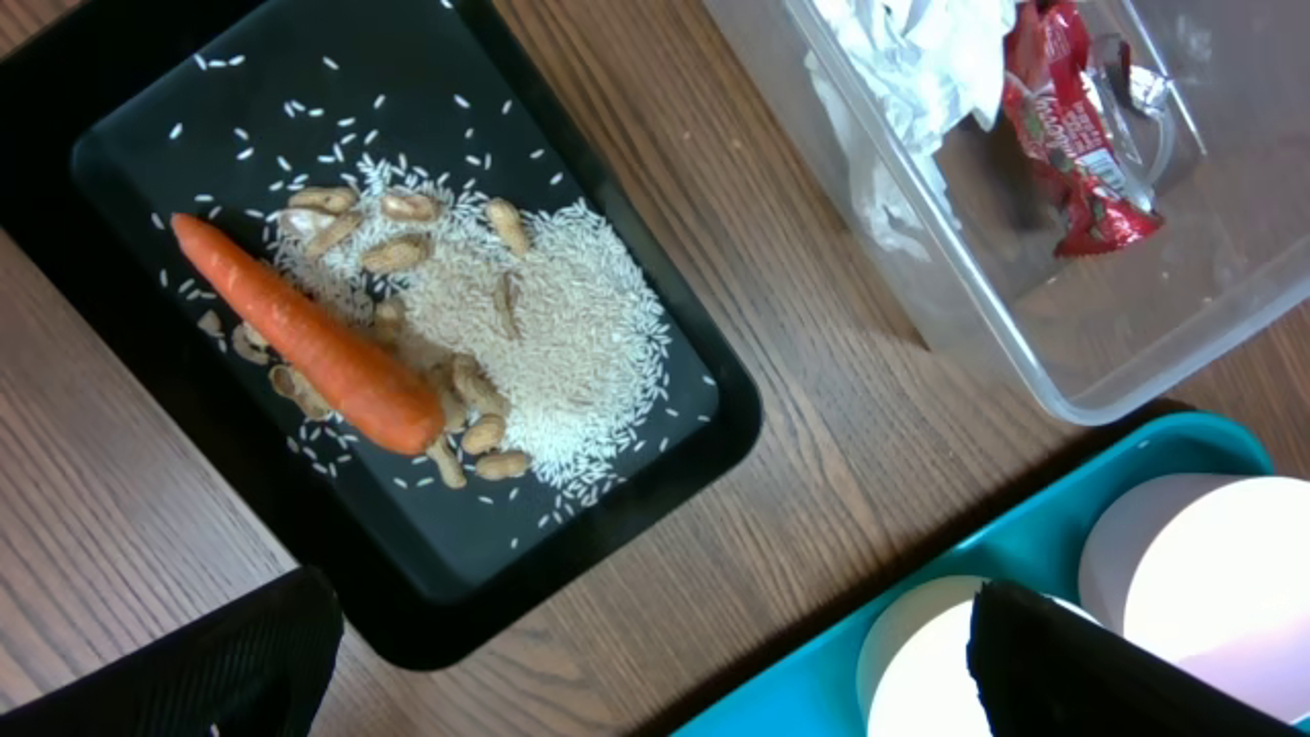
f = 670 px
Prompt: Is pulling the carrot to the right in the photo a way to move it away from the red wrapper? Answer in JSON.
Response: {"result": "no"}

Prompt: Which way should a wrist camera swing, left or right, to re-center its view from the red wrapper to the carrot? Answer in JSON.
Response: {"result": "left"}

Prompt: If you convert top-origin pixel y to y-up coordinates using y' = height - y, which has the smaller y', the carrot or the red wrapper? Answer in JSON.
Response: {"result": "the carrot"}

